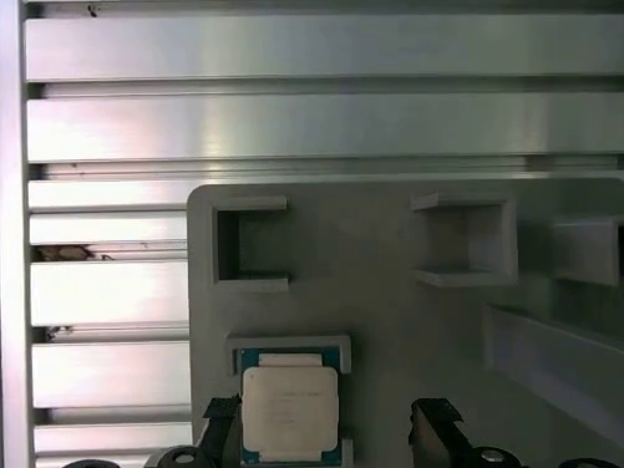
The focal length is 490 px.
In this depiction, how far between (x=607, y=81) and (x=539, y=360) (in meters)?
0.152

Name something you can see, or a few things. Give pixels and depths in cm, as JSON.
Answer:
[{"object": "cpu", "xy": [288, 412], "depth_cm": 22.1}]

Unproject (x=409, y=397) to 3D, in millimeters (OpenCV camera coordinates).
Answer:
(47, 79, 240)

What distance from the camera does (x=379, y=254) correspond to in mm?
238

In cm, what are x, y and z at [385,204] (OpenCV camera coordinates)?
(3.5, -1.4, 23.8)

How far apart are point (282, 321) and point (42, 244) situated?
12.4 centimetres

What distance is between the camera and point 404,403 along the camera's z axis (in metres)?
0.239

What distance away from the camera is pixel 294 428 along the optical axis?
222 millimetres

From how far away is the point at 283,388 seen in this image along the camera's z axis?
22.1 centimetres

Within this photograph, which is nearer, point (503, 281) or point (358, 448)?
point (503, 281)

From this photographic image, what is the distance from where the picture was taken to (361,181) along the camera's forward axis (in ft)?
0.797

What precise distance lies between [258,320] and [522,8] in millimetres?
205

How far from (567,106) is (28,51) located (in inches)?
10.59

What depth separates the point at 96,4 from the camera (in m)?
0.238

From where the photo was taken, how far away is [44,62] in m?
0.234

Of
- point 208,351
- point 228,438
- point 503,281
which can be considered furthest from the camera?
point 208,351

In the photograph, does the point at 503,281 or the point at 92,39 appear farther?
the point at 92,39

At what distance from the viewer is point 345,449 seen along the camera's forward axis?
0.741 ft
